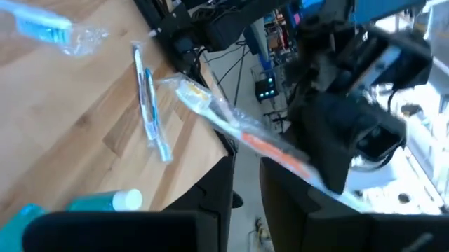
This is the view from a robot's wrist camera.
In order to align with the white cap, should the arm translate left or right?
Answer:
left
How far is the toothbrush at <43, 25> from the fingertips, broken down into sideways, up-down and forward-back? [centimetres]
Answer:
left by 11.7 centimetres, up by 6.5 centimetres and forward by 4.9 centimetres
From the fingertips, how far forward (along the gripper axis) is the white cap? [centimetres]
Answer:
around 9.5 centimetres
